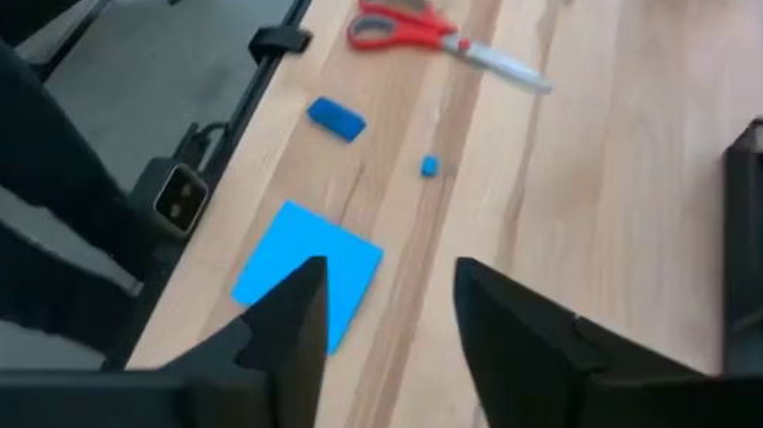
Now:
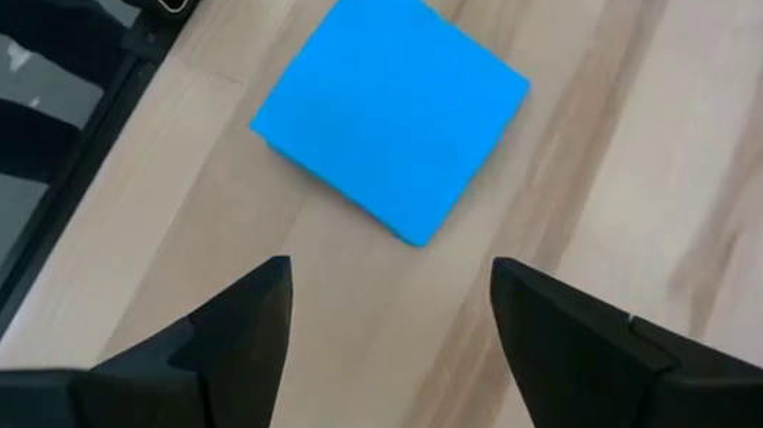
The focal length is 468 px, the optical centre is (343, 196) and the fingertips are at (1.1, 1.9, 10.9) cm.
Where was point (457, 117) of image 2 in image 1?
[342, 277]
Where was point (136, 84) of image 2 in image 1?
[162, 278]
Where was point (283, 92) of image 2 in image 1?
[247, 276]
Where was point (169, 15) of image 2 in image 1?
[180, 236]
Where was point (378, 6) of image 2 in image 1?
[296, 221]
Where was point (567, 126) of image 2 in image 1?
[405, 272]
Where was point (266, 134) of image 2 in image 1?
[240, 299]
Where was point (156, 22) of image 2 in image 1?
[172, 239]
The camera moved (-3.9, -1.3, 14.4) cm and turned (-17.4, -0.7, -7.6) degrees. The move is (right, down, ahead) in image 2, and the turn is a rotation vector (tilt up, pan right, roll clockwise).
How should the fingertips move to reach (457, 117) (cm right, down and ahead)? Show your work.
Match in image 1: (342, 277)
Lens distortion: small
Without the rotation = (342, 277) rotated by (17.4, 0.7, 7.6) degrees = (347, 134)
Parallax in x = 347 - 457 = -110 px
Pixels from centre = 347 - 343 = 4 px
Depth = (focal length * move right - pixels from centre * move ahead) / parallax = (468 * (-3.9) - 4 * 14.4) / (-110) = (-1825.2 - 57.6) / (-110) = -1882.8 / (-110) = 17.1 cm
Right of the camera = (x - centre x) * depth / focal length = (457 - 343) * 17.1 / 468 = 4.2 cm
Down from the camera = (y - centre y) * depth / focal length = (117 - 196) * 17.1 / 468 = -2.9 cm
Offset = (right, down, depth) - fingertips = (4.2, -2.9, 17.1) - (1.1, 1.9, 10.9) = (3.1, -4.8, 6.2) cm
Between the fingers? no
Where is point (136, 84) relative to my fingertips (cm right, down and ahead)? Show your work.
Match in image 1: (162, 278)
Lens distortion: small
Without the rotation = (162, 278) rotated by (17.4, 0.7, 7.6) degrees = (169, 111)
Parallax in x = 169 - 136 = 33 px
Pixels from centre = 169 - 343 = -174 px
Depth = (focal length * move right - pixels from centre * move ahead) / parallax = (468 * (-3.9) - (-174) * 14.4) / 33 = (-1825.2 - (-2505.6)) / 33 = 680.4 / 33 = 20.6 cm
Right of the camera = (x - centre x) * depth / focal length = (136 - 343) * 20.6 / 468 = -9.1 cm
Down from the camera = (y - centre y) * depth / focal length = (84 - 196) * 20.6 / 468 = -4.9 cm
Offset = (right, down, depth) - fingertips = (-9.1, -4.9, 20.6) - (1.1, 1.9, 10.9) = (-10.2, -6.8, 9.7) cm
Between the fingers? no
